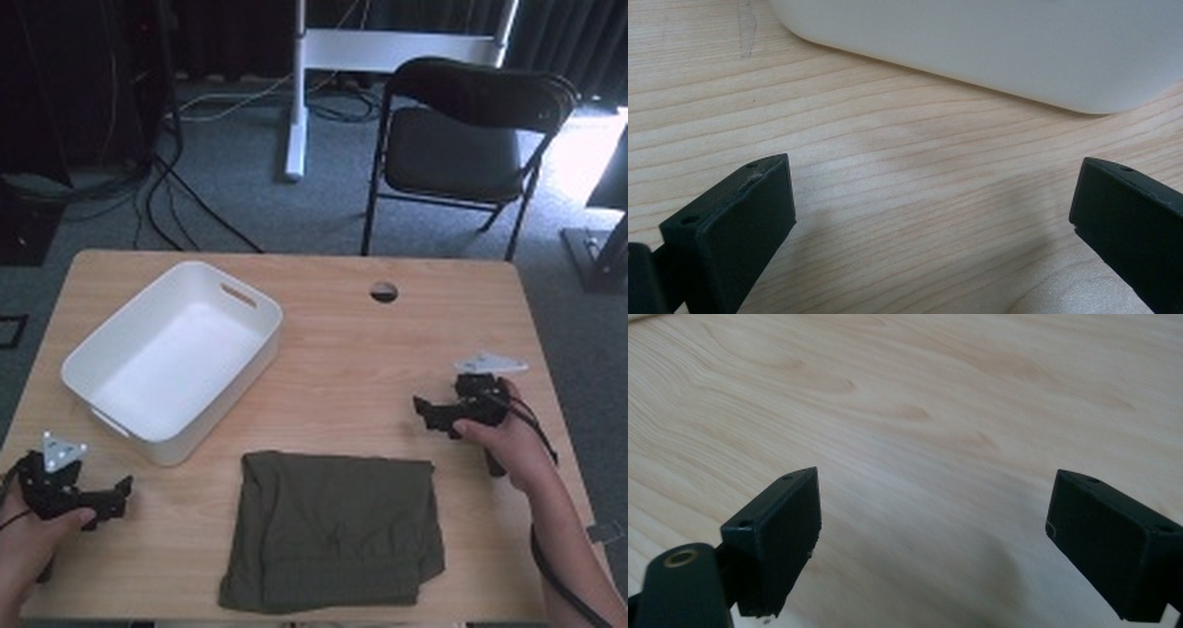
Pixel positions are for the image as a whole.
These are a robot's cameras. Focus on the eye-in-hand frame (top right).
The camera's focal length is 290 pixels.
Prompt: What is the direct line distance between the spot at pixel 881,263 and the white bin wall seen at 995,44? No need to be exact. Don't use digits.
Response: nine centimetres

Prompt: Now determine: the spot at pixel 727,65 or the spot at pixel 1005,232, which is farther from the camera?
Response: the spot at pixel 727,65

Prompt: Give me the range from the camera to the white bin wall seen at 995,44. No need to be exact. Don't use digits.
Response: eleven centimetres

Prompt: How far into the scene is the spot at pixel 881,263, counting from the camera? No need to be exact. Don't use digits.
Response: ten centimetres

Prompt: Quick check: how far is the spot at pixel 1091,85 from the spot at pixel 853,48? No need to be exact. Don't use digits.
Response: ten centimetres

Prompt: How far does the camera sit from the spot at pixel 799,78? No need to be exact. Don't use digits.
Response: thirteen centimetres

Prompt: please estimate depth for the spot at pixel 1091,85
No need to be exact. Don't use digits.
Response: eleven centimetres

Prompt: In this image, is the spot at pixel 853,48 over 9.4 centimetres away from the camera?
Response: yes

